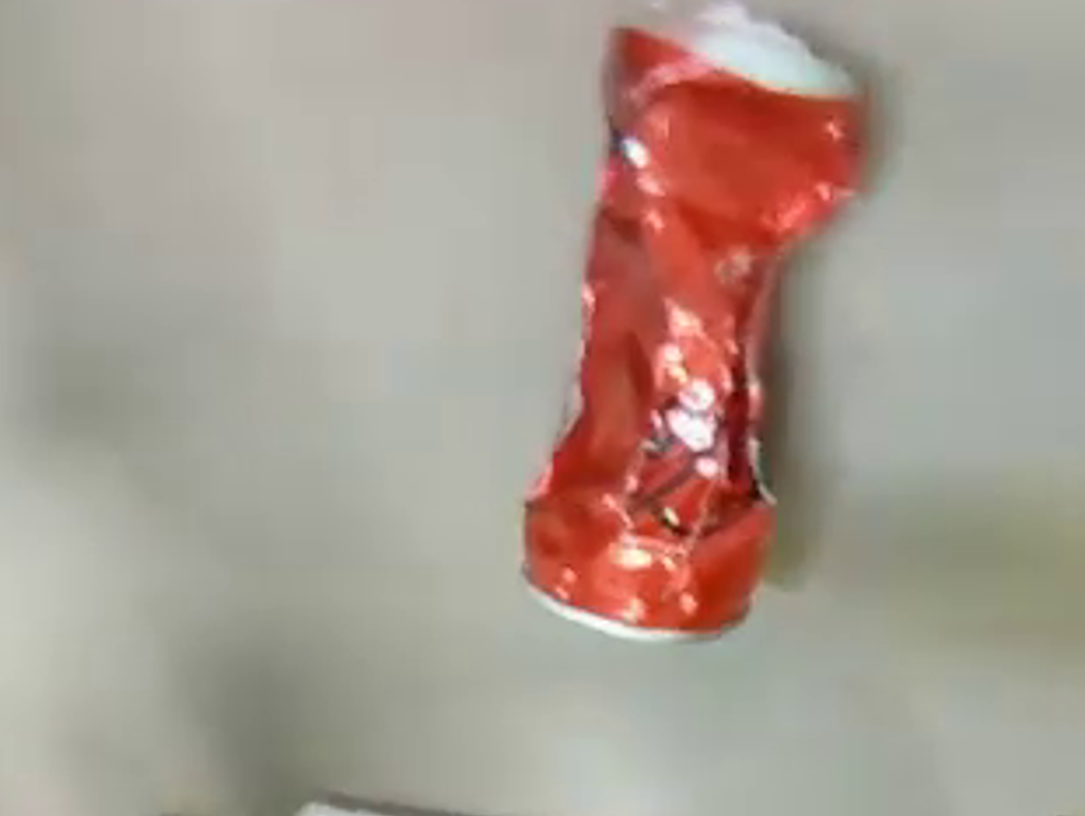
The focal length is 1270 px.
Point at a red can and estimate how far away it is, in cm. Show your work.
Pixel: (673, 369)
Edge pixels: (640, 637), (752, 20)
Span in the image = √((752 − 640)² + (637 − 20)²) = 627 px
True span ≈ 12.9 cm
Depth = focal length × true span ÷ span in the image = 1270 × 12.9 ÷ 627 = 26.1 cm
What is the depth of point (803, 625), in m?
0.299
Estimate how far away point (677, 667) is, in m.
0.314
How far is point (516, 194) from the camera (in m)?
0.303
